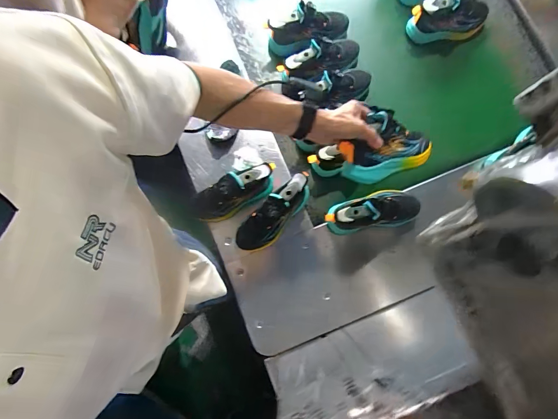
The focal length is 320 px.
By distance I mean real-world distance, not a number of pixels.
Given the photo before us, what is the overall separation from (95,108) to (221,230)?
54.7 centimetres

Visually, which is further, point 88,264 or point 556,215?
point 88,264

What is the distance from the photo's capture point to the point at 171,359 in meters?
1.438

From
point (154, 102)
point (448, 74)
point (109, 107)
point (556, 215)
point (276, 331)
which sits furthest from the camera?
point (448, 74)

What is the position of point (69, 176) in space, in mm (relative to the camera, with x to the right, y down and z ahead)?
(-148, -23, 224)

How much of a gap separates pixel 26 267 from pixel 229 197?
537 millimetres

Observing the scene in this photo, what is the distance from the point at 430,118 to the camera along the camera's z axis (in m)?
0.900

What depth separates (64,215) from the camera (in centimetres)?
22.8

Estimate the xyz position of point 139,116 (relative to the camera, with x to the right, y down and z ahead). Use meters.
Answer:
(-0.126, -0.083, 0.286)

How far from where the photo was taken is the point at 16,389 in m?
0.226

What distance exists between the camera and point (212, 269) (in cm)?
56.5

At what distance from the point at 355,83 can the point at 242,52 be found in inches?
12.81

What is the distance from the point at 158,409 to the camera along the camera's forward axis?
131.8 centimetres

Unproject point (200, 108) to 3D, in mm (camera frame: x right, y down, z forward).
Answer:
(-114, -145, 456)

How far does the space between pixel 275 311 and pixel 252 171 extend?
0.333m

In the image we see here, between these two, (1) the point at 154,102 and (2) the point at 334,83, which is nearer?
(1) the point at 154,102

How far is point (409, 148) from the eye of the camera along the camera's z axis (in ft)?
1.959

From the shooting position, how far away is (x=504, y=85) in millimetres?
822

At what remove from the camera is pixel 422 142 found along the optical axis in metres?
0.617

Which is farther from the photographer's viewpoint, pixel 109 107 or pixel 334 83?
pixel 334 83

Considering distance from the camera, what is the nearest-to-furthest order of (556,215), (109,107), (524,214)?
(556,215) → (524,214) → (109,107)

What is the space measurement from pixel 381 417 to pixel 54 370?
0.324 m

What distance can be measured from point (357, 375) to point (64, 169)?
45.7 centimetres
